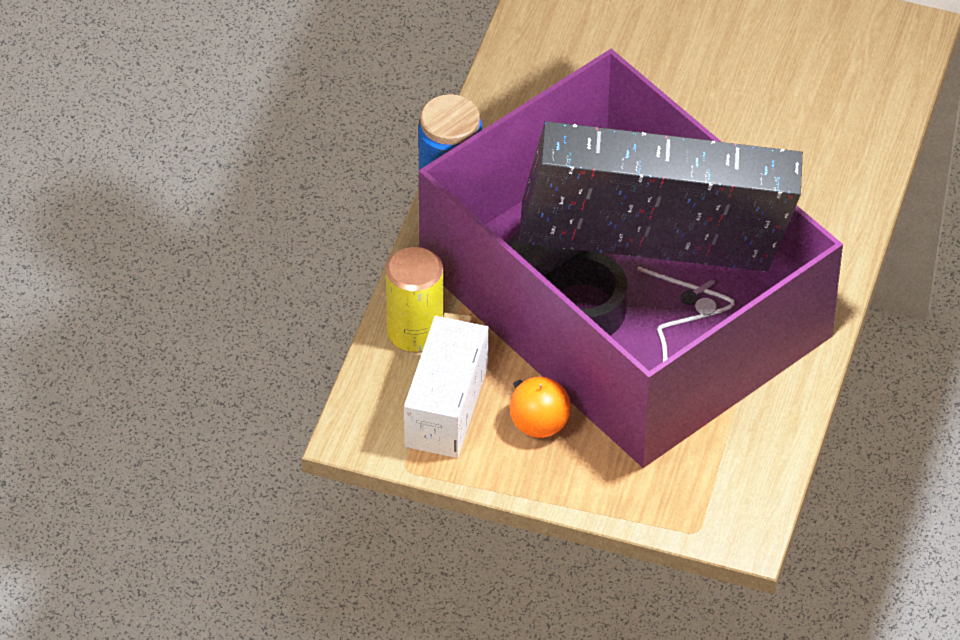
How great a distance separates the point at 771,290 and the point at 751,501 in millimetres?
243

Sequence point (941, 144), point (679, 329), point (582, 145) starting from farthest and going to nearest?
point (941, 144) > point (679, 329) > point (582, 145)

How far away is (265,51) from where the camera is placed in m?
5.878

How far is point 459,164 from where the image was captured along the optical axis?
474.3 cm

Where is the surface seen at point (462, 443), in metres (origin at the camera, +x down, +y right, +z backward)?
(0.142, -0.020, -4.661)

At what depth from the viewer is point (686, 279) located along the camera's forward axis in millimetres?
4818

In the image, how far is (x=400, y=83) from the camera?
5.840m

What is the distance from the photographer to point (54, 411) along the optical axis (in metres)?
5.461

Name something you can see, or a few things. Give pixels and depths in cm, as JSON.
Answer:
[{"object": "coin", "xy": [705, 306], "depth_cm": 478.3}]

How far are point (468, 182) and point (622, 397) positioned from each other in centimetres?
36.1

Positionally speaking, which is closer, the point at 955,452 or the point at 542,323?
the point at 542,323

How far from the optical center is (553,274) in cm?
475.9

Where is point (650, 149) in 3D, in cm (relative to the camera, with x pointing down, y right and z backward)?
(-18.9, 18.9, -449.0)

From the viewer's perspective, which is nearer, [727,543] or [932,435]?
[727,543]

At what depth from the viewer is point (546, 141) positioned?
448.0 centimetres

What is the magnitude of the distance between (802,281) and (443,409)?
43.6 cm

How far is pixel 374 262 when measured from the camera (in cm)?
562.9

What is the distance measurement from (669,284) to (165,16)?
1.364 metres
